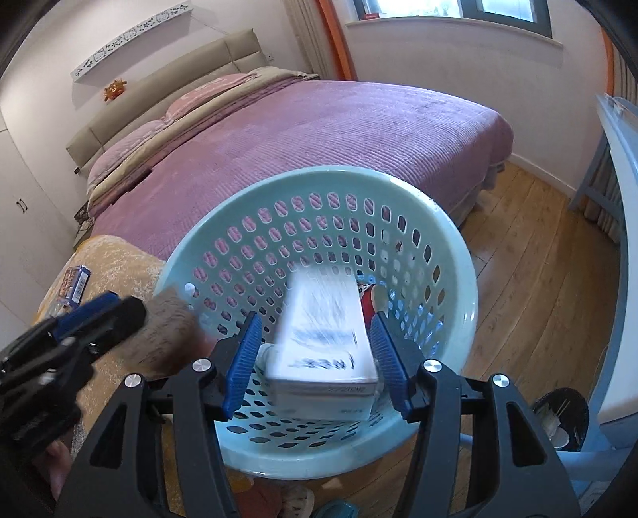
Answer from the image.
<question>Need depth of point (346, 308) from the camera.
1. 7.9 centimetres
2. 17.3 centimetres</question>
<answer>2</answer>
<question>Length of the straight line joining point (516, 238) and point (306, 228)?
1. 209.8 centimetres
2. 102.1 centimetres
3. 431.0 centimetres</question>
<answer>2</answer>
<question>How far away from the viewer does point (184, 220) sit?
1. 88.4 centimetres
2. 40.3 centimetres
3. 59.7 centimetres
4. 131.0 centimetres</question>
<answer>3</answer>
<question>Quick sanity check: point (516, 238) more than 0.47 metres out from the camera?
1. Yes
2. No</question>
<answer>1</answer>
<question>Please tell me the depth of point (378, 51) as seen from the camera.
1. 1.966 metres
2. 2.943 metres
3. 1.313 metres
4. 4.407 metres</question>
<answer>3</answer>
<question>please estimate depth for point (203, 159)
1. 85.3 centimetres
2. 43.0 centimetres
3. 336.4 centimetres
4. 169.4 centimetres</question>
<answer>1</answer>
